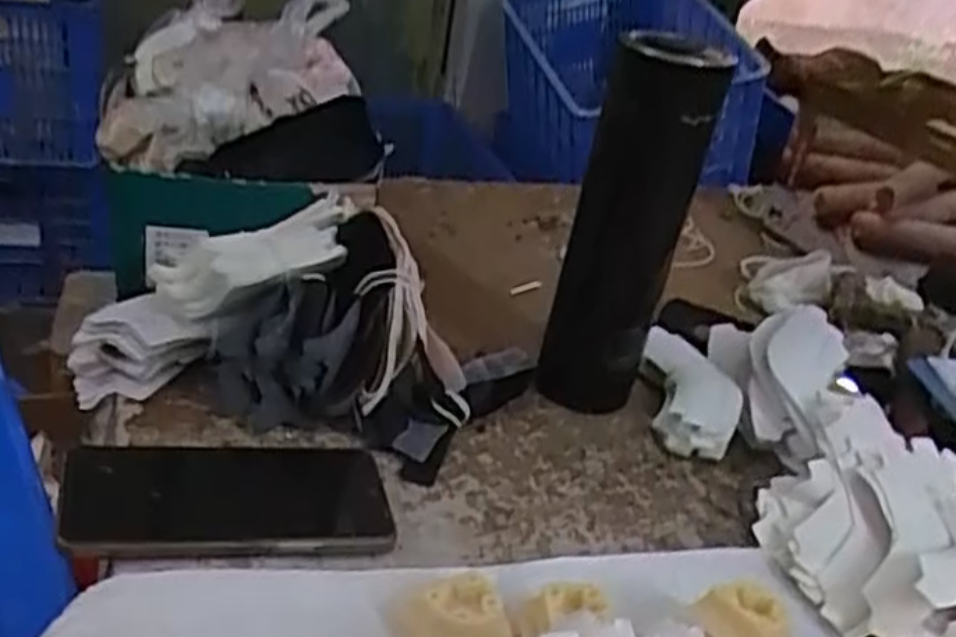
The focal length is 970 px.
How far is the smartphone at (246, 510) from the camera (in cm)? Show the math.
Edge pixels: (57, 504), (389, 504)
Physical span across the view ≈ 16.8 cm
Span in the image = 389 - 57 = 332 px
Depth = focal length · physical span / span in the image = 970 · 16.8 / 332 = 49.1 cm
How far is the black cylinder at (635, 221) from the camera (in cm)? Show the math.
Edge pixels: (683, 35), (562, 404)
Physical span across the view ≈ 24.1 cm
Span in the image = √((683 - 562)² + (404 - 35)²) = 388 px
Depth = focal length · physical span / span in the image = 970 · 24.1 / 388 = 60.2 cm
